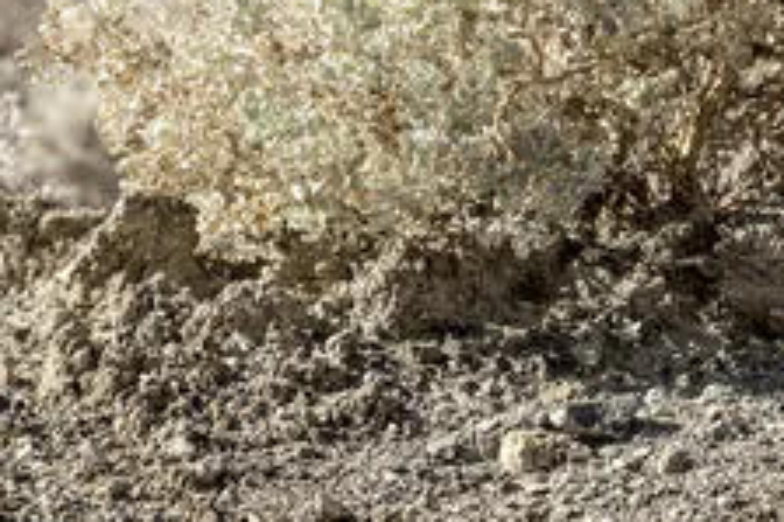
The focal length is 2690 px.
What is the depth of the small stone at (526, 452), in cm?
576.2
